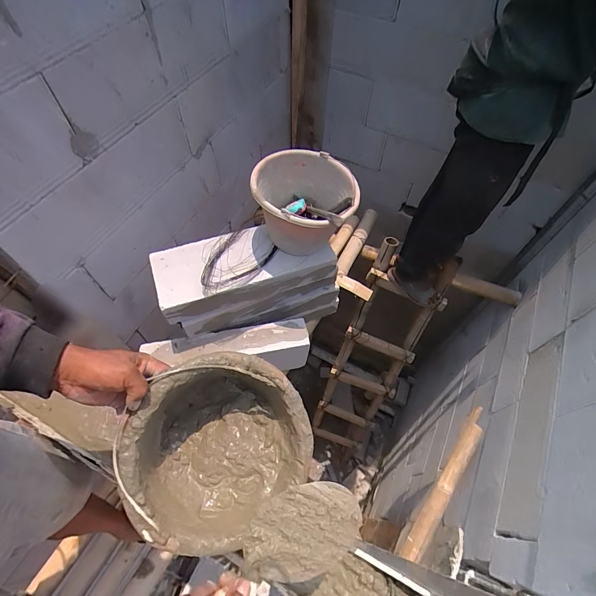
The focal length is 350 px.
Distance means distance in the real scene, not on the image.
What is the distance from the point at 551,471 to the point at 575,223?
1.137 metres

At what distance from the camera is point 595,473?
75.3 centimetres

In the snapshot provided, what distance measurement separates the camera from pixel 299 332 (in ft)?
3.783

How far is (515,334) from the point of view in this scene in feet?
5.017

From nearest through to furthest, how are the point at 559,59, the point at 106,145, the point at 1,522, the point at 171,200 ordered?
the point at 1,522 < the point at 559,59 < the point at 106,145 < the point at 171,200

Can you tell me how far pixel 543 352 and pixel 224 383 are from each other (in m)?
1.164

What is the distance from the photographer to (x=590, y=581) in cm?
62.2

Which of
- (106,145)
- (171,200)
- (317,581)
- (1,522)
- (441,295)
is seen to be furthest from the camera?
(441,295)

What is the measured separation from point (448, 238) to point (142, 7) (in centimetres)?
121.5

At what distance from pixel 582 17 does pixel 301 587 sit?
117.6 cm

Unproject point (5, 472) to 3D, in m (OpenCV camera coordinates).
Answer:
(-0.430, 0.256, 0.511)

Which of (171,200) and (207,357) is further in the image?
(171,200)

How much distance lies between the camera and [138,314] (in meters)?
1.197

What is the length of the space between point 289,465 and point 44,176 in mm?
822

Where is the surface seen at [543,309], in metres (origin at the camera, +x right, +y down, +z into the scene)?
(0.939, 0.044, 1.336)

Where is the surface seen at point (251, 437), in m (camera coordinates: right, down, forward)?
(-0.073, 0.222, 0.554)

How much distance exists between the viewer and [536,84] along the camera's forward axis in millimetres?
848

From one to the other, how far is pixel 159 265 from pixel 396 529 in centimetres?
178.1

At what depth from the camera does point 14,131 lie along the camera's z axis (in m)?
0.710

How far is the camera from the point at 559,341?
1.134m

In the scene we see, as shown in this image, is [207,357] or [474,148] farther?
[474,148]

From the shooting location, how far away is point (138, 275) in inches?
46.58
